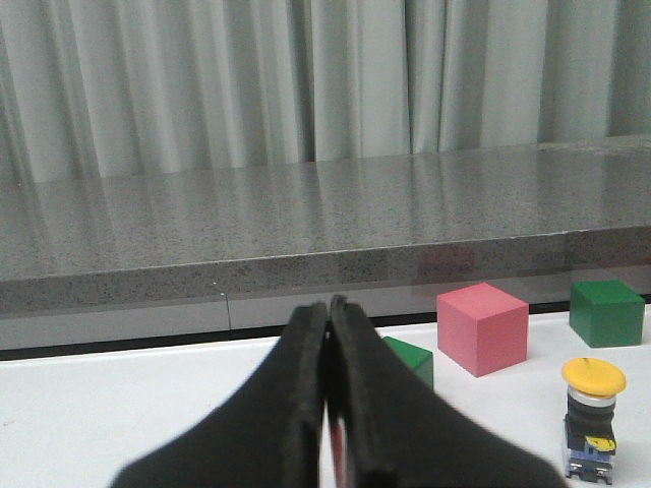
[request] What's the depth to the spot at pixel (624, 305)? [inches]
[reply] 18.9
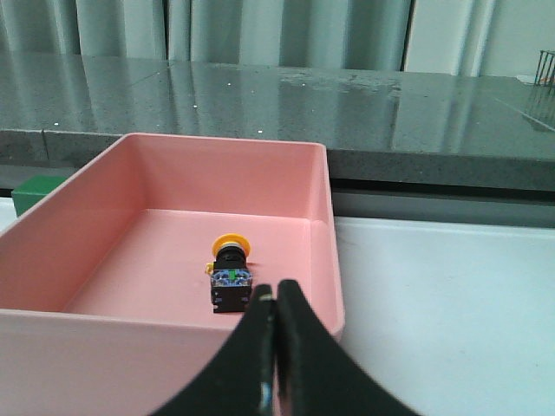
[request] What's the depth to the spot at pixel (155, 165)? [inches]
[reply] 20.6
